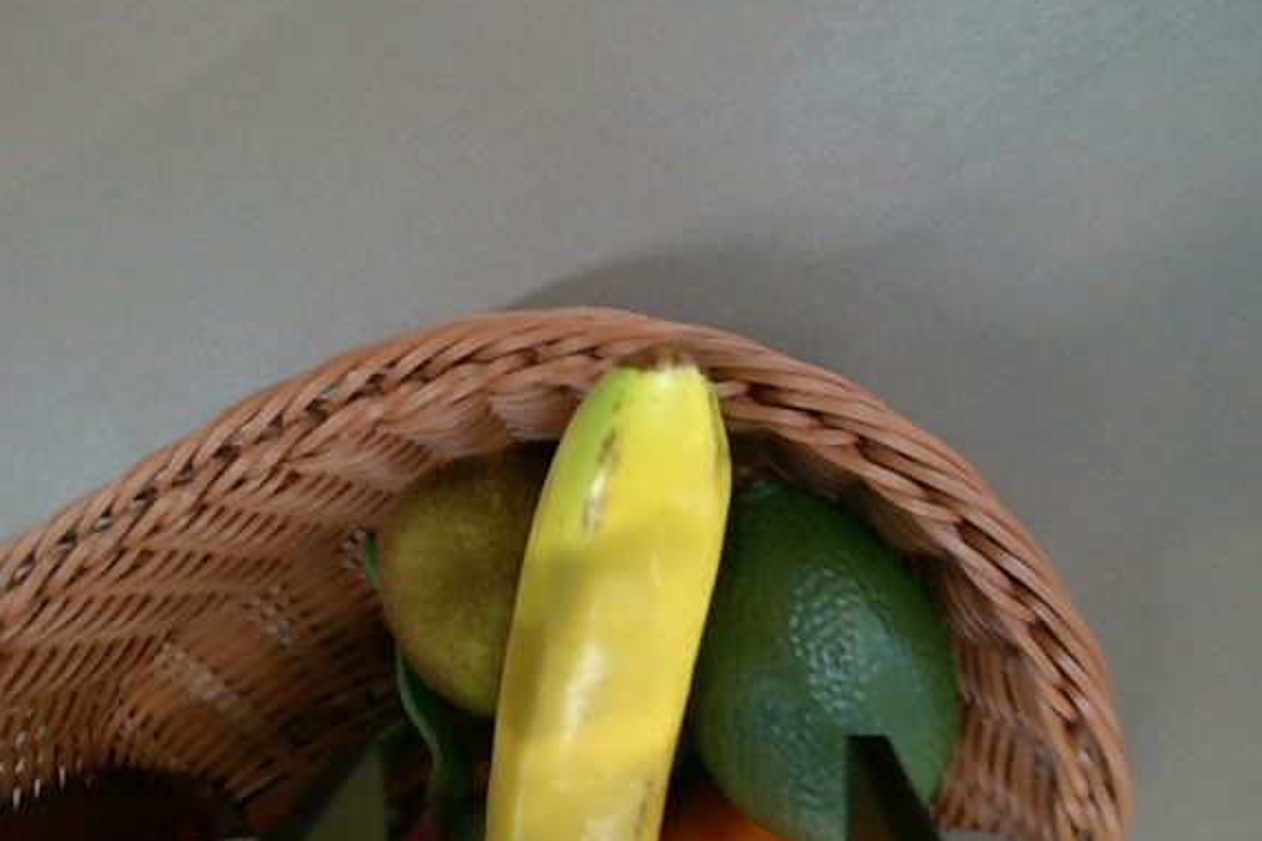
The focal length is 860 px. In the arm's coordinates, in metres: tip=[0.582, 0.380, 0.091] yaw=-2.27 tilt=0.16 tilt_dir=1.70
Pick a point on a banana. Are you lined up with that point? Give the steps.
Banana: at (604, 646)
Where the gripper would land: (615, 753)
Gap right in the image ≈ -0.002 m
Gap up in the image ≈ 0.024 m
Image right, in the arm's axes = (cos(yaw), sin(yaw)) = (cos(-2.27), sin(-2.27)) = (-0.644, -0.765)
Image up, in the arm's axes = (-sin(yaw), cos(yaw)) = (0.765, -0.644)
Move = gap right × image right + gap up × image up = -0.002 × (-0.644, -0.765) + 0.024 × (0.765, -0.644) = (0.020, -0.014) m
Target = tip + move = (0.582, 0.380) + (0.020, -0.014) = (0.602, 0.366) m
Distance to move = √(0.020² + (-0.014)²) = 0.024 m
Lined up (within 0.02 m)? 0.024 ≥ 0.02, so no
